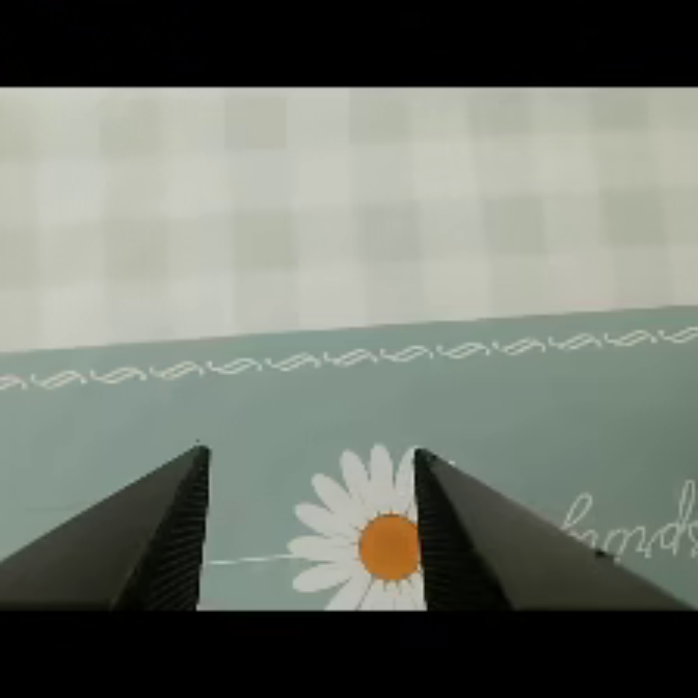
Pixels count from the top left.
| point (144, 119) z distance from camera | 0.474 m. |
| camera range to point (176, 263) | 0.461 m. |
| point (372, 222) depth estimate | 0.470 m. |
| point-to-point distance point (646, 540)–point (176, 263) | 0.329 m. |
